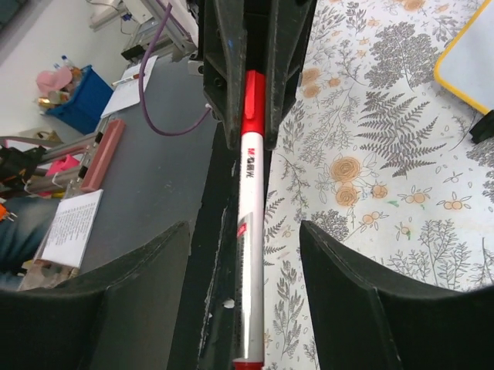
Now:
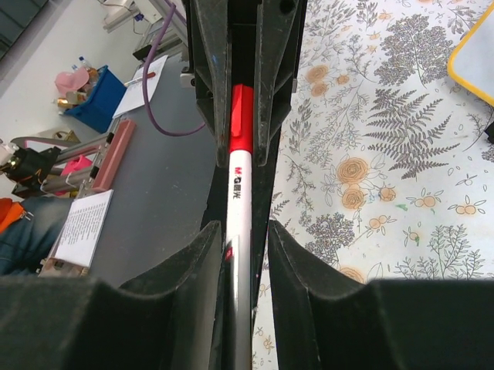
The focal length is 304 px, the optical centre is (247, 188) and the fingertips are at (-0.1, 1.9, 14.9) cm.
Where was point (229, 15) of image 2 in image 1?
[245, 3]
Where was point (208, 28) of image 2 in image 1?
[225, 14]
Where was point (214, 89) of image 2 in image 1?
[228, 73]
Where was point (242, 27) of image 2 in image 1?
[254, 17]
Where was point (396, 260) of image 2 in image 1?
[389, 254]
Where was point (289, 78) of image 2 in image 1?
[297, 69]
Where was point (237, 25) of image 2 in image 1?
[249, 15]
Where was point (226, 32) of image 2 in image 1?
[242, 19]
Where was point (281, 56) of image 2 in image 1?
[294, 45]
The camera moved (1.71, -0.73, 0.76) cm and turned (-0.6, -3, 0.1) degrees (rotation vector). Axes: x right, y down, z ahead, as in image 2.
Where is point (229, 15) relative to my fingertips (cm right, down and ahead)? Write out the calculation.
Same point in image 1: (245, 3)
Lens distortion: small
With the camera's turn undone = (245, 3) rotated by (0.6, 3, -0.1) degrees = (261, -2)
Parallax in x = 261 − 229 = 32 px
Pixels from centre = 261 − 247 = 14 px
Depth = (focal length × move right − pixels from centre × move ahead) / parallax = (304 × 1.71 − 14 × 0.76) / 32 = (519.84 − 10.64) / 32 = 509.2 / 32 = 15.9 cm
Right of the camera = (x − centre x) × depth / focal length = (229 − 247) × 15.9 / 304 = -0.9 cm
Down from the camera = (y − centre y) × depth / focal length = (15 − 188) × 15.9 / 304 = -9.0 cm
From the fingertips = (right, down, depth) − fingertips = (-0.9, -9.0, 15.9) − (-0.1, 1.9, 14.9) = (-0.8, -10.9, 1.0) cm
Between the fingers? no
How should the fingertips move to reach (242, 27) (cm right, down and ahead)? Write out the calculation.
Same point in image 1: (254, 17)
Lens distortion: small
With the camera's turn undone = (254, 17) rotated by (0.6, 3, -0.1) degrees = (270, 12)
Parallax in x = 270 − 242 = 28 px
Pixels from centre = 270 − 247 = 23 px
Depth = (focal length × move right − pixels from centre × move ahead) / parallax = (304 × 1.71 − 23 × 0.76) / 28 = (519.84 − 17.48) / 28 = 502.36 / 28 = 17.9 cm
Right of the camera = (x − centre x) × depth / focal length = (242 − 247) × 17.9 / 304 = -0.3 cm
Down from the camera = (y − centre y) × depth / focal length = (27 − 188) × 17.9 / 304 = -9.5 cm
From the fingertips = (right, down, depth) − fingertips = (-0.3, -9.5, 17.9) − (-0.1, 1.9, 14.9) = (-0.2, -11.4, 3.0) cm
Between the fingers? no
